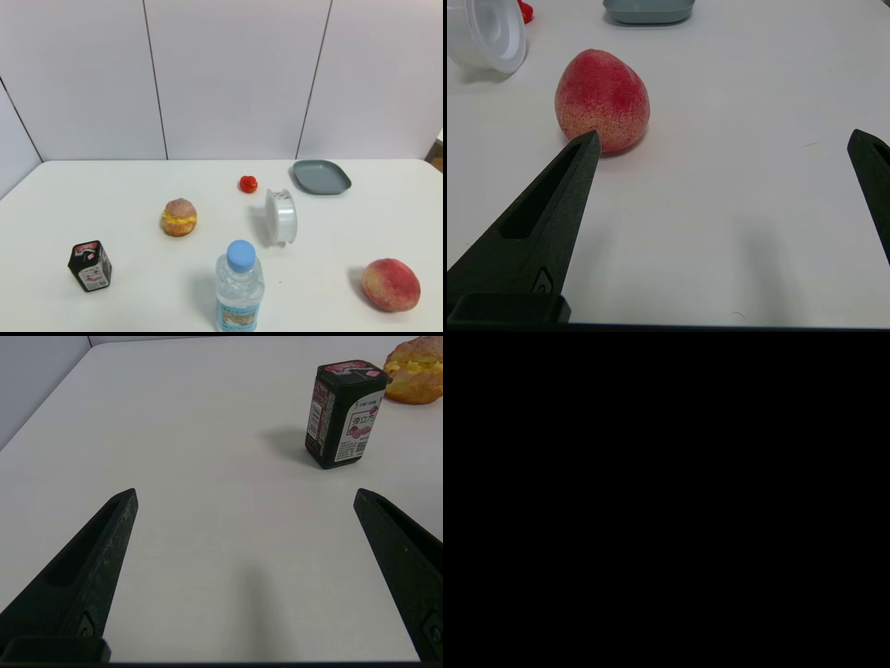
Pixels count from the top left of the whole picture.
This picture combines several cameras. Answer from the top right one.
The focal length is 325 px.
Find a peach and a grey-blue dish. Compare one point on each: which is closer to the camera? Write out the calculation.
Peach: at (603, 99), depth ≈ 22.0 cm
Grey-blue dish: at (649, 2), depth ≈ 52.1 cm
Depths: 22.0 < 52.1
Answer: peach
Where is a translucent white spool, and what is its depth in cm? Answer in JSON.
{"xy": [477, 20], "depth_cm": 31.6}
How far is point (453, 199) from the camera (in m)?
0.234
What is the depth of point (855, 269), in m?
0.192
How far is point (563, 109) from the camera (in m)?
0.230
